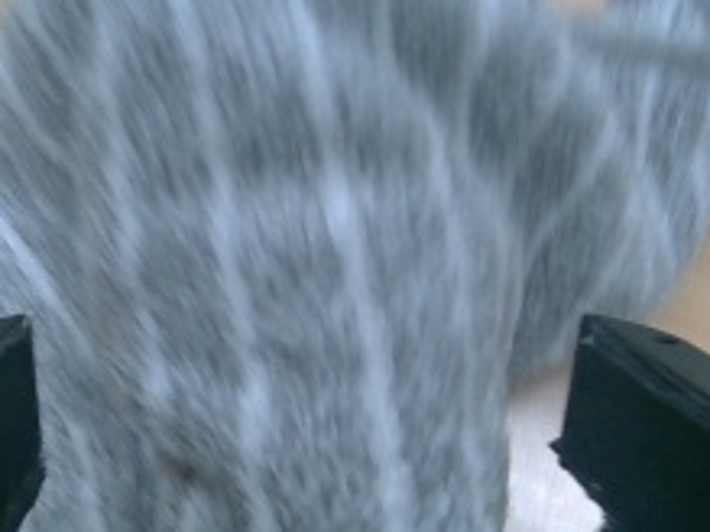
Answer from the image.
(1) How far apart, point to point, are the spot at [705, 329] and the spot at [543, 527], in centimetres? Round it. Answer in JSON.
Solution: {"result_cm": 6}
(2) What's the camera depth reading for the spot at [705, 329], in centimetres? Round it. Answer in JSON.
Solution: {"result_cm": 16}
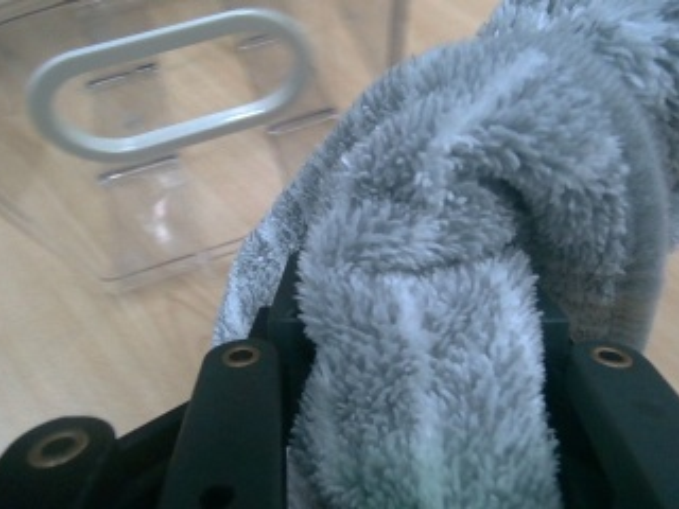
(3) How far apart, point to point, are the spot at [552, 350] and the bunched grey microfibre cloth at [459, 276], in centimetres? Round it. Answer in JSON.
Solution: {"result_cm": 2}
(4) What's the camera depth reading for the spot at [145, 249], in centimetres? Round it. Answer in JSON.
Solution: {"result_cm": 25}
